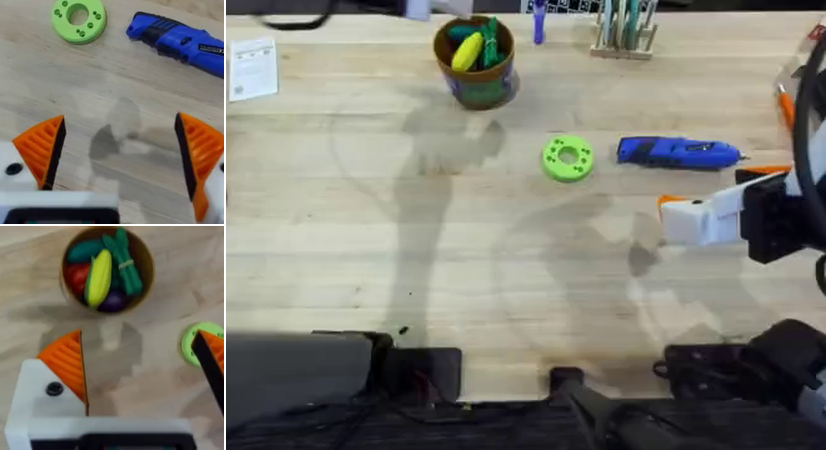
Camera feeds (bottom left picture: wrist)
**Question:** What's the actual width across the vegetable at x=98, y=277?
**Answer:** The physical width of the vegetable at x=98, y=277 comes out to 3.8 centimeters.

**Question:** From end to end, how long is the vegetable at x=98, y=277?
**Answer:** Taking its longest dimension, the vegetable at x=98, y=277 measures about 9.6 centimeters.

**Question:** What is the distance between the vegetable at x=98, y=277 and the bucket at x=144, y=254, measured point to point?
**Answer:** The vegetable at x=98, y=277 and the bucket at x=144, y=254 are 9.4 centimeters apart.

